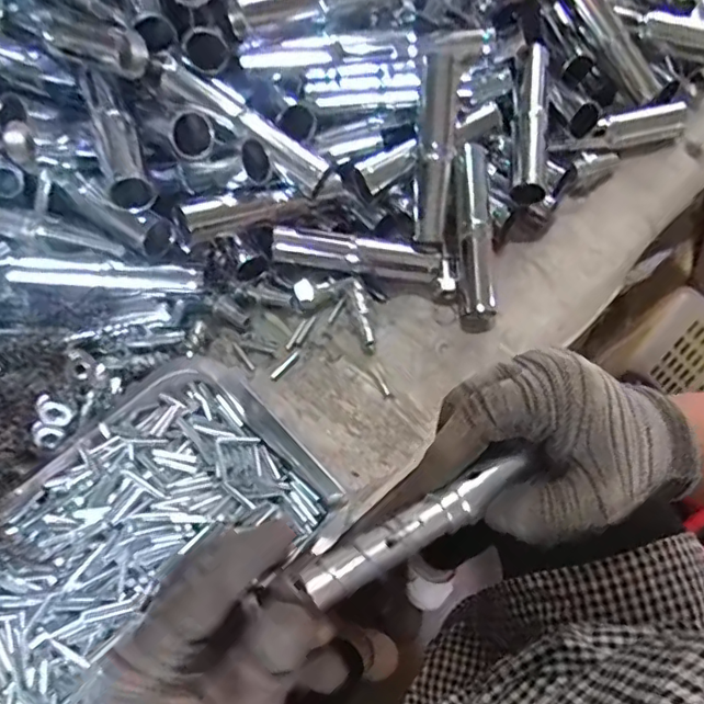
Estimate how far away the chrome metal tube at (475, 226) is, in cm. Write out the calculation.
Endpoints: (469, 142), (479, 333)
Actual size ≈ 14.0 cm
Apparent size = sqrt((479 - 469)^2 + (333 - 142)^2) = 191 px
Focal length ≈ 610 px
Depth = focal length * actual size / apparent size = 610 * 14.0 / 191 = 44.7 cm
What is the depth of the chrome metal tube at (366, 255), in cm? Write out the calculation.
Endpoints: (271, 243), (442, 269)
Actual size ≈ 12.9 cm
Apparent size = sqrt((442 - 271)^2 + (269 - 243)^2) = 173 px
Depth = focal length * actual size / apparent size = 610 * 12.9 / 173 = 45.5 cm
